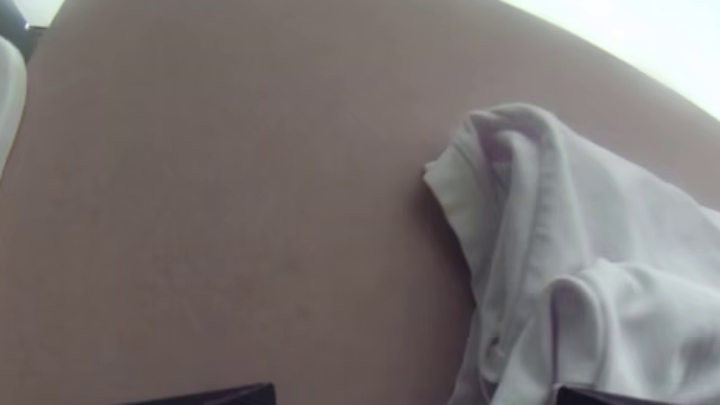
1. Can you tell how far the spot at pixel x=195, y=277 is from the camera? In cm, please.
20.8 centimeters
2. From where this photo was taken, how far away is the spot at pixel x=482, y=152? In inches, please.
8.5 inches
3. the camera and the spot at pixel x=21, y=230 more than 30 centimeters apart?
no
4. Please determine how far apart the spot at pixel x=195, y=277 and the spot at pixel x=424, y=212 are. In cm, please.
11.3 centimeters
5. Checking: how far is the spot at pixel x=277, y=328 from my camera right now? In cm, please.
20.8 centimeters
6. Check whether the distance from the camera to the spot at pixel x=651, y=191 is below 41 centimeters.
yes
